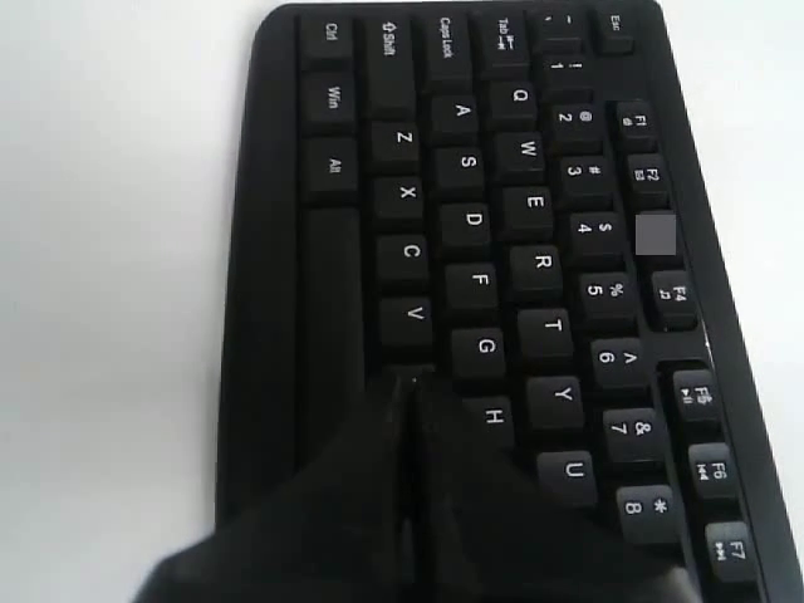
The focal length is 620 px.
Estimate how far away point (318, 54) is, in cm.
19.8
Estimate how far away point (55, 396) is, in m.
0.174
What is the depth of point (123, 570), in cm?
16.0
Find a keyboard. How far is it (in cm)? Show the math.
Pixel: (470, 197)
Endpoints: (228, 301), (731, 301)
Apparent span = 731 - 228 = 503 px
Physical span ≈ 14.4 cm
Depth = focal length · physical span / apparent span = 620 · 14.4 / 503 = 17.7 cm
